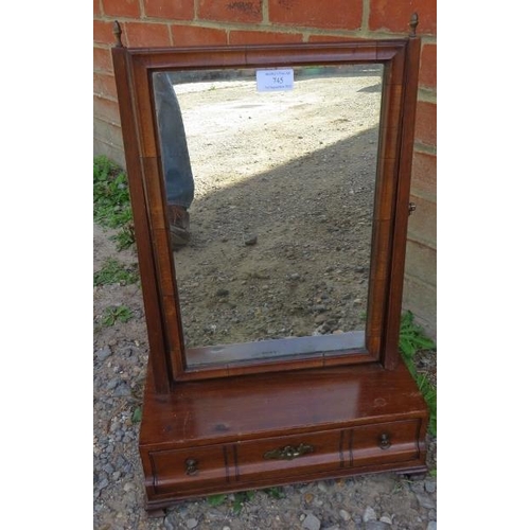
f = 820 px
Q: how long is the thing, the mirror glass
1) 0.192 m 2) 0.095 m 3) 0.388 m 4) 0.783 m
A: 3)
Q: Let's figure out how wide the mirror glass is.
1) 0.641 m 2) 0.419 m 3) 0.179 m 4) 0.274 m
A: 4)
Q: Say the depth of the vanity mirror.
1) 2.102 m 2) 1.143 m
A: 2)
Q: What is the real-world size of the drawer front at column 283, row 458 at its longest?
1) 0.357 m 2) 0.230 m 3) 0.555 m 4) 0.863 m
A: 1)
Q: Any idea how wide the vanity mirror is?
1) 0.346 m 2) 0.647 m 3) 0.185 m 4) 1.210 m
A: 1)
